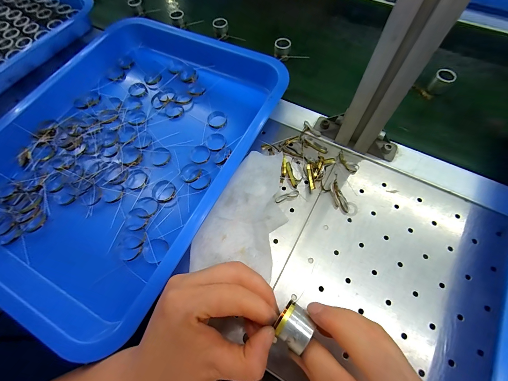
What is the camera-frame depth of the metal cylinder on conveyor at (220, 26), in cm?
39.5
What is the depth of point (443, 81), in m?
0.32
